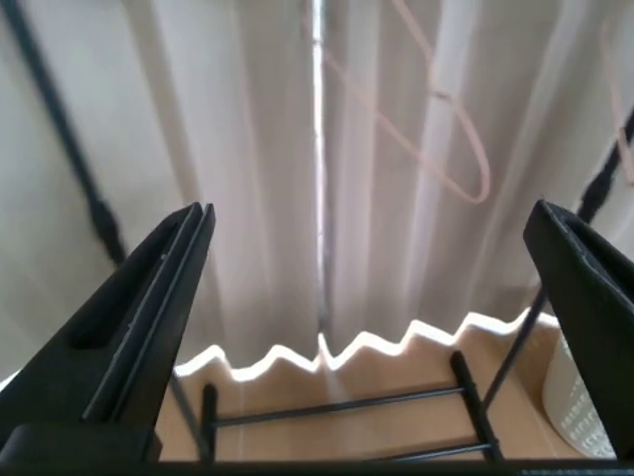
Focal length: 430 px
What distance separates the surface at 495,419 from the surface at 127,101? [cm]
122.1 centimeters
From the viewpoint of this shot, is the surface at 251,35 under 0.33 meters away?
No
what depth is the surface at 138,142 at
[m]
0.805 meters
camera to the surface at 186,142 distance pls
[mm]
785 millimeters
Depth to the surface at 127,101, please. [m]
0.749 meters
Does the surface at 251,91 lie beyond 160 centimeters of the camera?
No
